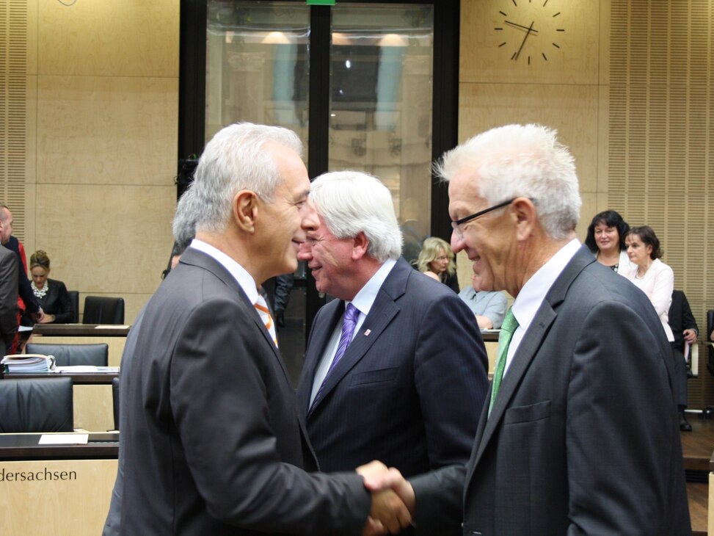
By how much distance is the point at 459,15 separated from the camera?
9339 millimetres

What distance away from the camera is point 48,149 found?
9.12m

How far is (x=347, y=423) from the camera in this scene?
223cm

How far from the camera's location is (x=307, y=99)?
940 cm

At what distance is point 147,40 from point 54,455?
6.38 m

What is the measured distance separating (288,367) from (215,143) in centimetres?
753

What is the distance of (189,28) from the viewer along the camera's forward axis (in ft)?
30.5

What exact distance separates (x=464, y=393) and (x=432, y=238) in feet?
19.4

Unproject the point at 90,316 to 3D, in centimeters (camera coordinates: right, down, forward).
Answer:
(-264, 48, 861)

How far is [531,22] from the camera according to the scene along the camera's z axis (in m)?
9.19

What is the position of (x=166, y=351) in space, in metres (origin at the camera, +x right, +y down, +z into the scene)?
(-0.33, 0.14, 1.50)

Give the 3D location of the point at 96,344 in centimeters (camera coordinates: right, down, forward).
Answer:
(-180, 53, 600)

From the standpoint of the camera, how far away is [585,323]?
1500 mm

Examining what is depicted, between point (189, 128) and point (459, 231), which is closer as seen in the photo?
point (459, 231)

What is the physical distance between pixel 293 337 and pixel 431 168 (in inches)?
92.2

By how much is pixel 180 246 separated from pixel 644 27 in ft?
25.8

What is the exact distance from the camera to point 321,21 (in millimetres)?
9304

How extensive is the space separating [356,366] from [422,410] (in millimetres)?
210

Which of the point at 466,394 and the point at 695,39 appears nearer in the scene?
the point at 466,394

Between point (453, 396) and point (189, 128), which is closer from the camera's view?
point (453, 396)

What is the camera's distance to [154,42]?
9.11m

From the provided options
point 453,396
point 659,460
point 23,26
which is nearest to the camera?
point 659,460

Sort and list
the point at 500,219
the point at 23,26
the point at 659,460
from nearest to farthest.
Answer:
the point at 659,460 → the point at 500,219 → the point at 23,26
